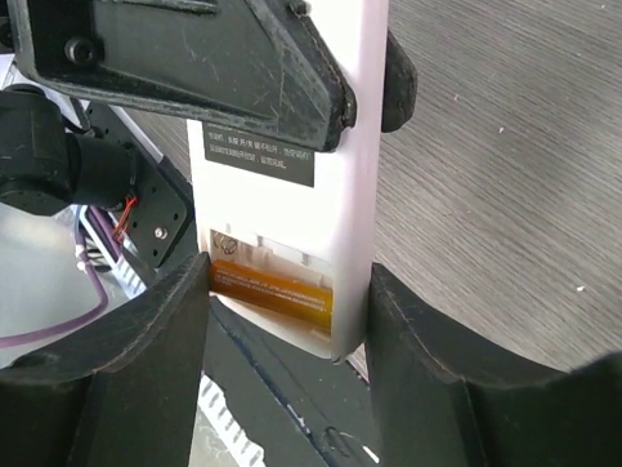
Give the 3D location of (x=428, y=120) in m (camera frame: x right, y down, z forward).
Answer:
(0.072, -0.070, 0.310)

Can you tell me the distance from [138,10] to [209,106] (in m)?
0.027

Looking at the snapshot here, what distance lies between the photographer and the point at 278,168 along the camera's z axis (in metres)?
0.118

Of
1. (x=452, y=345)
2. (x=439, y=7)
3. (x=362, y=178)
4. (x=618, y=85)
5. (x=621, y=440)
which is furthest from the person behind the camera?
(x=439, y=7)

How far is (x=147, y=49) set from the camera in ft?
0.364

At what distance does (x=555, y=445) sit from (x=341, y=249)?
75mm

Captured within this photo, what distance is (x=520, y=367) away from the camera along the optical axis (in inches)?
2.98

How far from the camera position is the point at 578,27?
0.264m

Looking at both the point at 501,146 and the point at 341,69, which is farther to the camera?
the point at 501,146

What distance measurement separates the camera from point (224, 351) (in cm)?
39.5

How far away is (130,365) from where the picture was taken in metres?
0.076

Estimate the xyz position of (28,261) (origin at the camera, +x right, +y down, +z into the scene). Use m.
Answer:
(-0.331, 0.033, 0.580)

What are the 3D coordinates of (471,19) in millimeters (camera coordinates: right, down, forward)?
(96, -127, 296)

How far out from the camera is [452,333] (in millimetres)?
93

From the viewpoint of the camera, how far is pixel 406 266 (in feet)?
1.032

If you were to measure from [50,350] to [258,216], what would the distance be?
60 mm

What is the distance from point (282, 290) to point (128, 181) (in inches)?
14.07

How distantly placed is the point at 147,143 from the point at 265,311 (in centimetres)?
37.5

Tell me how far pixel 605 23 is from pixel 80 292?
0.496 meters

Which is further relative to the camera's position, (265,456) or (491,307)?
(265,456)

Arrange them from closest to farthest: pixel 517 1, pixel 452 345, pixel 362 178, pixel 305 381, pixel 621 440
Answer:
pixel 621 440, pixel 452 345, pixel 362 178, pixel 517 1, pixel 305 381

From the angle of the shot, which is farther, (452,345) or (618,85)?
(618,85)

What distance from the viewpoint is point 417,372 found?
0.083 m
